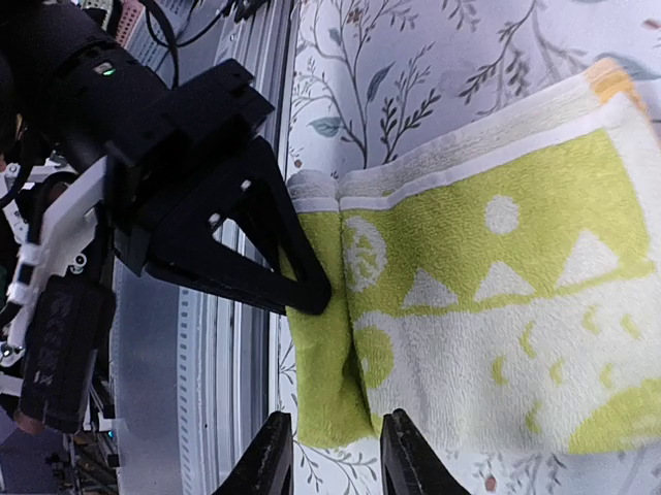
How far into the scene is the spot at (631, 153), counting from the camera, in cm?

Estimated at 9.1 cm.

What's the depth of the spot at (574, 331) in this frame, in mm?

Depth: 99 mm.

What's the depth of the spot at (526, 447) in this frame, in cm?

The spot at (526, 447) sits about 10.6 cm away.

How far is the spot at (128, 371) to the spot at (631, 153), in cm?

~63.6 cm

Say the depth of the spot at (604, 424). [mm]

Roughly 83 mm from the viewpoint.

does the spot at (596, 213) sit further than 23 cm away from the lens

No.

